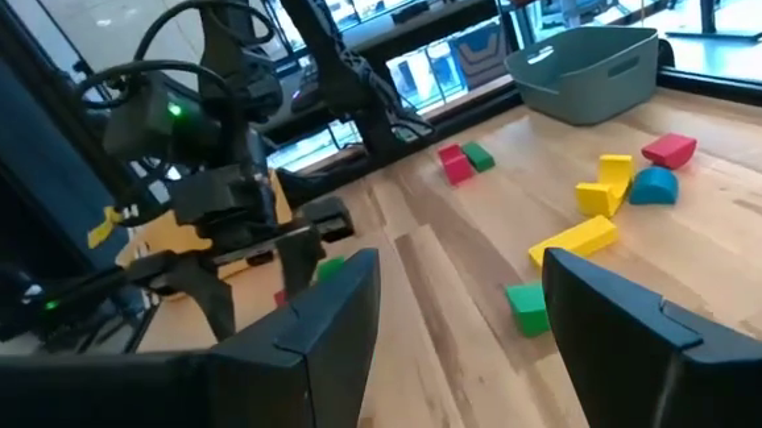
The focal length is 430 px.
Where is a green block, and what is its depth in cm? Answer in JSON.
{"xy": [525, 295], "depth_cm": 30.9}
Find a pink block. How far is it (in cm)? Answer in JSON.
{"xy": [669, 152], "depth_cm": 40.2}
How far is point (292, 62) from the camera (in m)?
2.741
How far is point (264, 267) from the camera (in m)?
0.539
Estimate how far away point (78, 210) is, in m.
2.213
